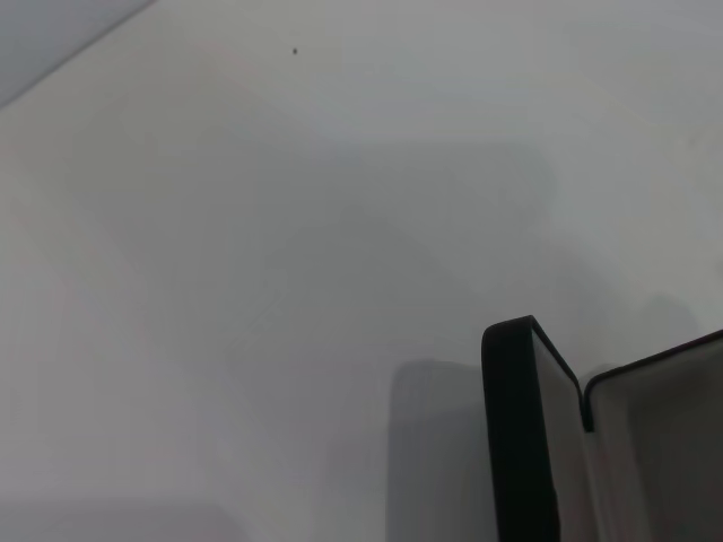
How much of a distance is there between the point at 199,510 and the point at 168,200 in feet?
0.413

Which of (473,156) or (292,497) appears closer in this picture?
(292,497)

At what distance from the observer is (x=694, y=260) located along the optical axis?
0.284 meters

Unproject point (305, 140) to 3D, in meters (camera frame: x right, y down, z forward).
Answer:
(-0.021, -0.059, 0.303)

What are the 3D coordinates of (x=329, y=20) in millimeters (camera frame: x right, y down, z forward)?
(-12, -121, 330)

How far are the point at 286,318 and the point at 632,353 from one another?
0.439 ft

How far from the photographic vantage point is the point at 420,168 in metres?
0.299

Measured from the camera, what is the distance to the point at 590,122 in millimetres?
310

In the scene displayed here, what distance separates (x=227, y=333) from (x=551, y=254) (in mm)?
135

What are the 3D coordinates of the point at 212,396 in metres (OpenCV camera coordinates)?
(-0.052, 0.045, 0.254)

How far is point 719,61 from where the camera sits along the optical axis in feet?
1.076

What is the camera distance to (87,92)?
310 mm

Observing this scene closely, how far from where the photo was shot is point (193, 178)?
0.964 feet

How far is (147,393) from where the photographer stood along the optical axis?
0.254m

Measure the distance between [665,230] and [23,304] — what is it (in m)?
0.260

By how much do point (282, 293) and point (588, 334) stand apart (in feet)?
0.395

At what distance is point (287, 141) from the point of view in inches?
11.91

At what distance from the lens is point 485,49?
0.326 metres

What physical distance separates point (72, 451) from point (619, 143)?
25.5 centimetres
